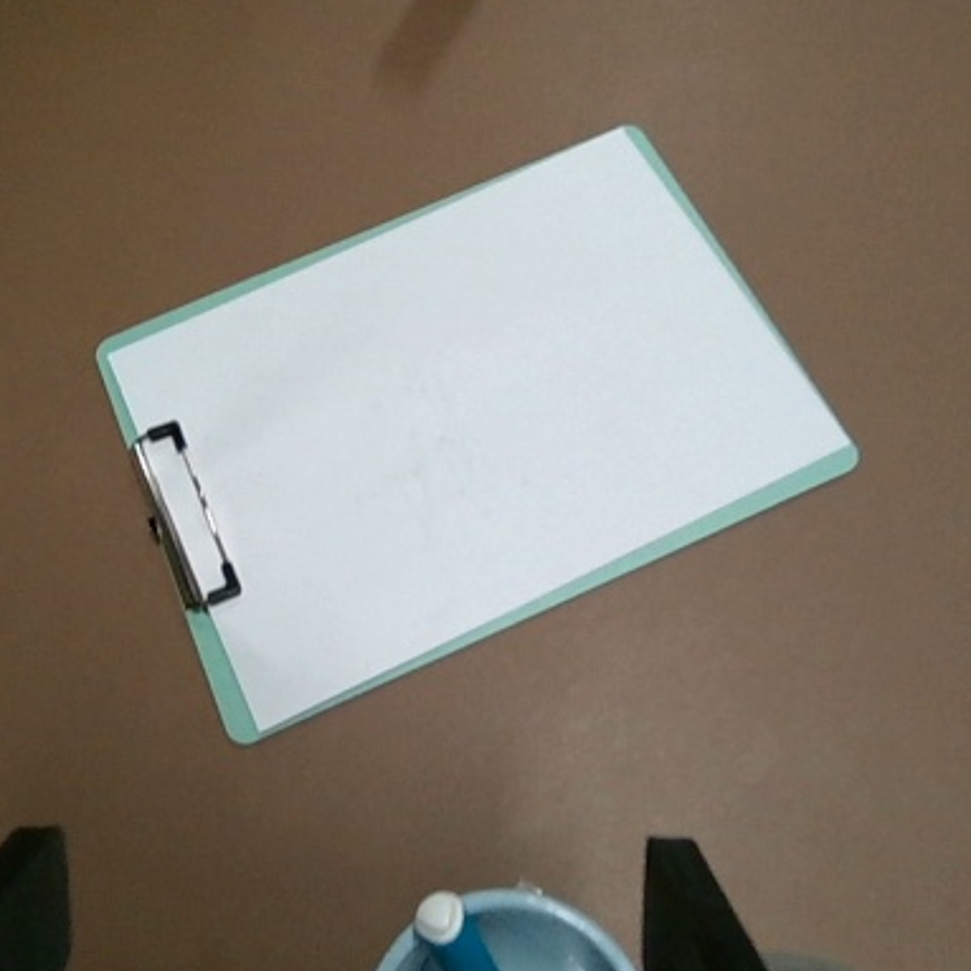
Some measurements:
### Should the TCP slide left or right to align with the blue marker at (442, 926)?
right

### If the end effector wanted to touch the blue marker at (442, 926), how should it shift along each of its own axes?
0.015 m to the right, 0.075 m down, 0.108 m forward

